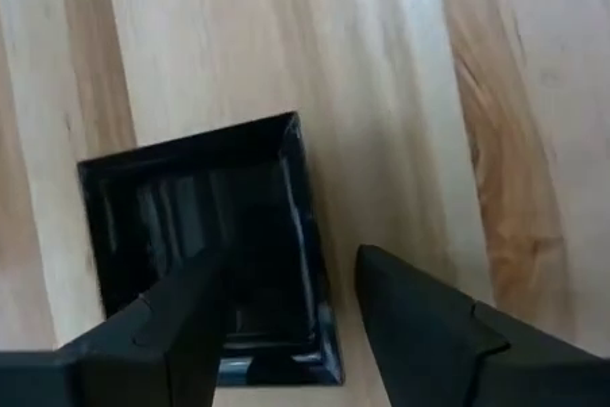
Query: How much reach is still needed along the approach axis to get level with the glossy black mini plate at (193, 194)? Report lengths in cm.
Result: About 1 cm, forward only.
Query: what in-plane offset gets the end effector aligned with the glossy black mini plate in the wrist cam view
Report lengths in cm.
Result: Approximately 3 cm left and 2 cm up.
